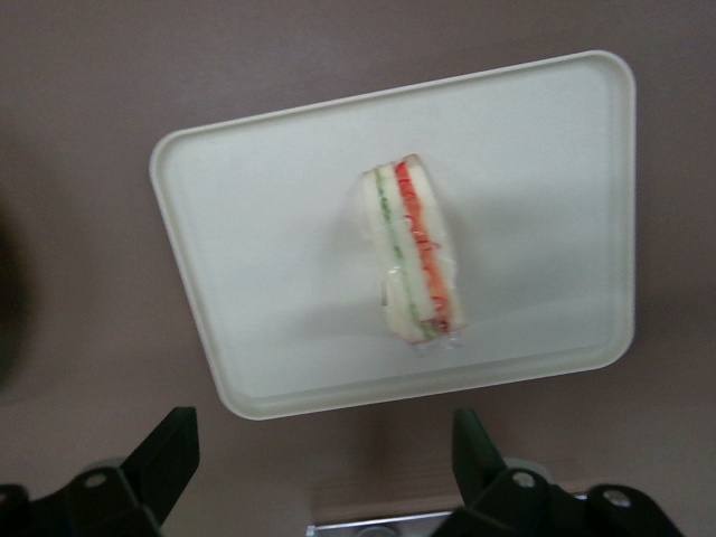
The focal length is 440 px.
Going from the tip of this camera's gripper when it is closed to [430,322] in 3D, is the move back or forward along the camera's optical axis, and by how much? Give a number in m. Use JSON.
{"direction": "forward", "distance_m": 0.119}

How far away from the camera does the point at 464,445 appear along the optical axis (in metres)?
0.13

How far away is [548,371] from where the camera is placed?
40.2cm

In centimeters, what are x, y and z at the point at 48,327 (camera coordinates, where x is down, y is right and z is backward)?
(4.9, -28.9, -39.8)

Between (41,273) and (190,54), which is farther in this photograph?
(41,273)

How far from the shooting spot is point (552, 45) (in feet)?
1.06

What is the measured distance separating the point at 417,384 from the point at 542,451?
0.489ft

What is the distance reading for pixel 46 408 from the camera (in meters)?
0.42

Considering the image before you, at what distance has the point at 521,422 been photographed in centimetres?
42.2

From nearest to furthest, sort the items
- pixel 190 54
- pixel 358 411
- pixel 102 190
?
pixel 190 54 < pixel 102 190 < pixel 358 411

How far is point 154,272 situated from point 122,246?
34mm

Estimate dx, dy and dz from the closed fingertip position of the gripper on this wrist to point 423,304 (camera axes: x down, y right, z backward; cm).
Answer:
(-3.2, 5.3, -12.2)

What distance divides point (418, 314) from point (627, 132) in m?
0.23

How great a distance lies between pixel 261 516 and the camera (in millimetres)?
462

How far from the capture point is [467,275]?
377mm

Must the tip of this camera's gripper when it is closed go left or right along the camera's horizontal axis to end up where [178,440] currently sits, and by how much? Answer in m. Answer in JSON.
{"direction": "left", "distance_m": 0.044}

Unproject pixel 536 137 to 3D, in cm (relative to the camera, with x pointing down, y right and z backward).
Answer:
(-10.9, 13.9, -34.1)

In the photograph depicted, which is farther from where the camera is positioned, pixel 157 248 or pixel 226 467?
pixel 226 467

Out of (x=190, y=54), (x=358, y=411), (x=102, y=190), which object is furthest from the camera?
(x=358, y=411)

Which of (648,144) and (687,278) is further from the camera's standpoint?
(687,278)

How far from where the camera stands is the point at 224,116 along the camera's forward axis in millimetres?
341

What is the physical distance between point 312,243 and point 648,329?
0.31 meters

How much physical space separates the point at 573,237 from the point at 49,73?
43.9 cm

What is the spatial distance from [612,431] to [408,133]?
1.140 feet

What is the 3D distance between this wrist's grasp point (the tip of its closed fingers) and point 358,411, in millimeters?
270

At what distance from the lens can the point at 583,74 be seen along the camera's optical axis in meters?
0.33

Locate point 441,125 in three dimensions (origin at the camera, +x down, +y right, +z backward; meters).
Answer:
(-0.117, 0.063, -0.340)
